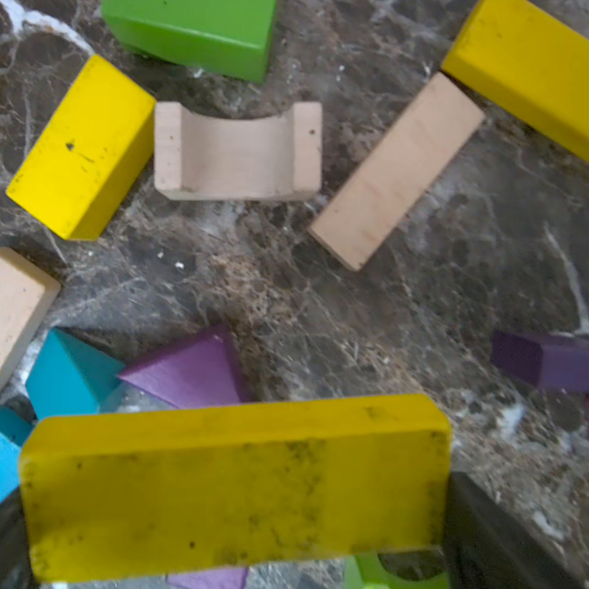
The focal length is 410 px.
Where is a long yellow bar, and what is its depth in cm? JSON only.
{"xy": [161, 492], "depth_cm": 8.3}
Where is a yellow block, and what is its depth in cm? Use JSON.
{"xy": [516, 54], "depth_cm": 15.4}
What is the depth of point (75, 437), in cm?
8.5
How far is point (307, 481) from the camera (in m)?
0.086
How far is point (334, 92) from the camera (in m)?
0.171
